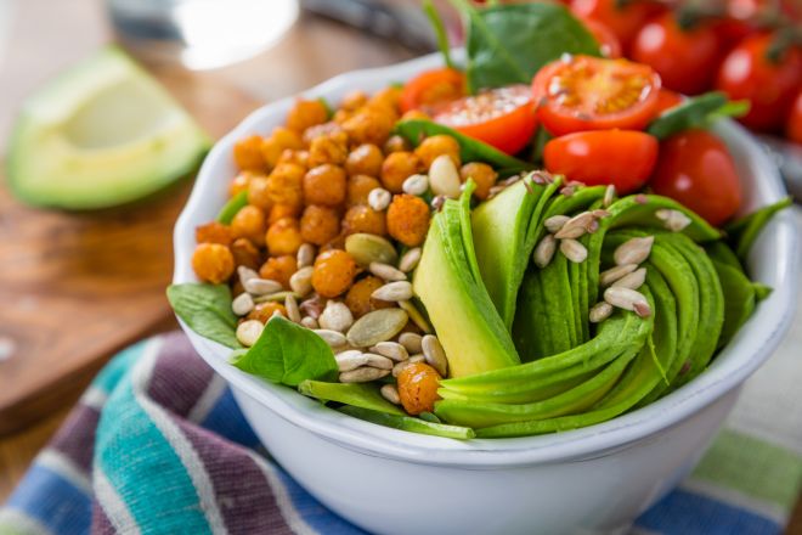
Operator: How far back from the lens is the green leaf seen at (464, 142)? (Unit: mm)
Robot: 356 millimeters.
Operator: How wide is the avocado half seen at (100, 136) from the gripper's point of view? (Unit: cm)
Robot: 6.3 centimeters.
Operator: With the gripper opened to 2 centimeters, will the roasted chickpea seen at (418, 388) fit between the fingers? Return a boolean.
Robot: True
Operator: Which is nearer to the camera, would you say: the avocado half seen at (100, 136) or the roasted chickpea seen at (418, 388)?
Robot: The roasted chickpea.
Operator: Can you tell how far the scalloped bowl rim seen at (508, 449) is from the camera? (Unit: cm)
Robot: 30.8 centimeters.
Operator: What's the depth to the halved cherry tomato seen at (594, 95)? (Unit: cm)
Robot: 36.3 centimeters.
